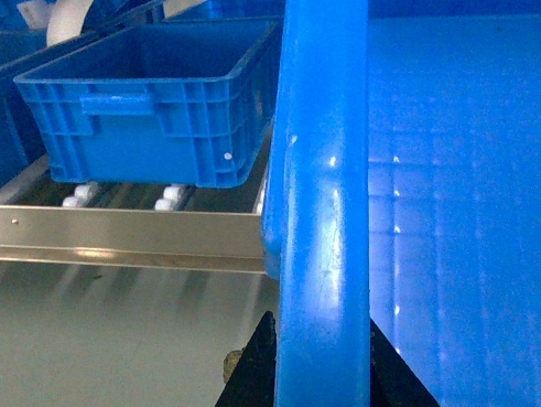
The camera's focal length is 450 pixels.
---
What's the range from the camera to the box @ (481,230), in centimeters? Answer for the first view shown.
Around 23.6 centimeters.

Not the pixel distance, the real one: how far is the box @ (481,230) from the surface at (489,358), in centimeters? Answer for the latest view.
It's about 6.7 centimeters.

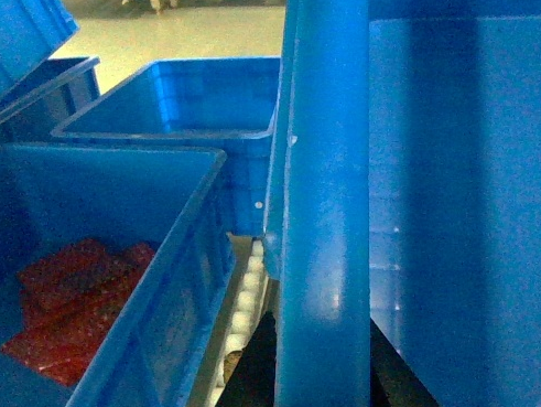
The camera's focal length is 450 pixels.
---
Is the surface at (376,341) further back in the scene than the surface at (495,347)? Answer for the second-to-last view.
No

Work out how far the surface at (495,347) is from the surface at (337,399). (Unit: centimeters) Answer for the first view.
Best guess: 17.8 centimeters.

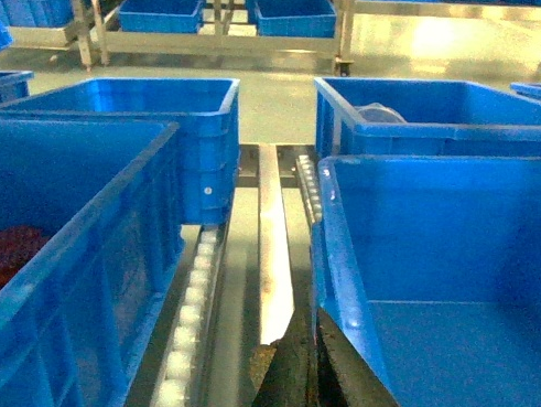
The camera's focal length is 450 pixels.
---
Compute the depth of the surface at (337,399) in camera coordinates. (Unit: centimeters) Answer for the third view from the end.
6.8 centimeters from the camera.

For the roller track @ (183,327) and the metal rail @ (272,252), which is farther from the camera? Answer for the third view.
I'd go with the metal rail.

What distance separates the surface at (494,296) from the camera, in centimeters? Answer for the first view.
22.1 centimeters.

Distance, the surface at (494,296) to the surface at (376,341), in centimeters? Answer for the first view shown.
Just about 17.1 centimeters.

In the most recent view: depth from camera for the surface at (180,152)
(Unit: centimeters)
About 60.1 centimeters from the camera.

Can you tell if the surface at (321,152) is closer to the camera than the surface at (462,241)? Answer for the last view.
No

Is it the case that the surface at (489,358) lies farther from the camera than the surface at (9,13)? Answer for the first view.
No

